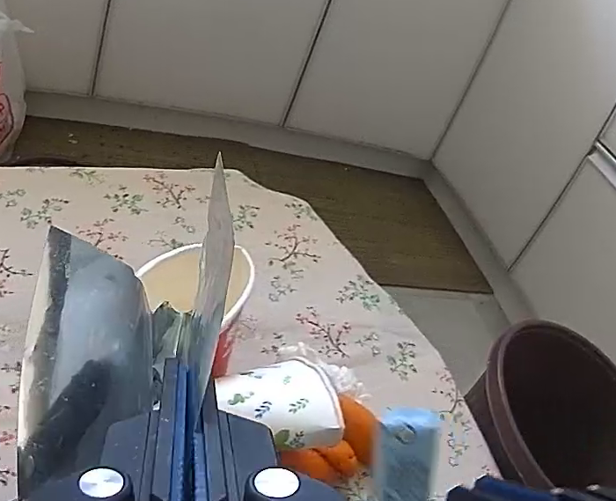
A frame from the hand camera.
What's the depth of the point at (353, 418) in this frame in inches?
15.3 inches.

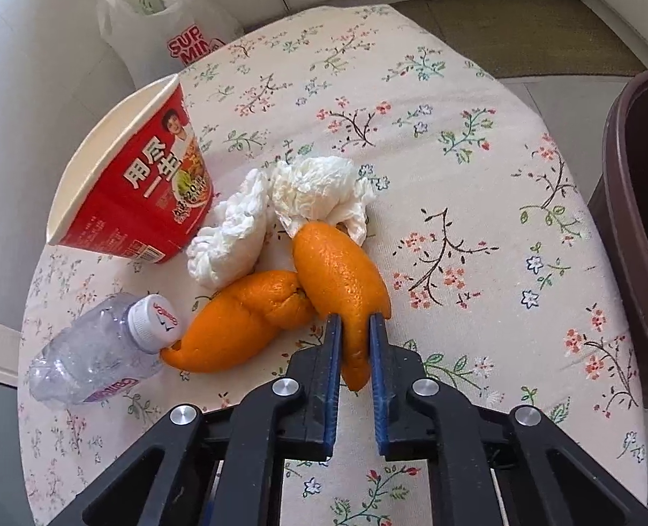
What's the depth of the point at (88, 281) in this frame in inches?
10.7 inches.

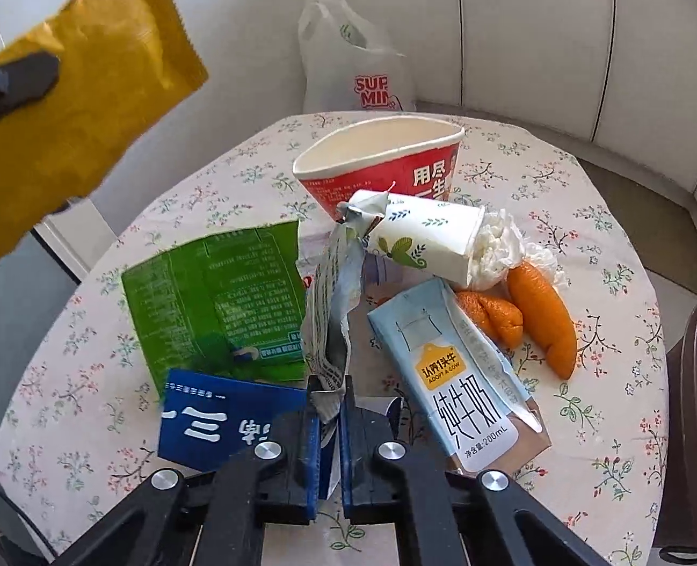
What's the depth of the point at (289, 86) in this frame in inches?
30.0 inches.

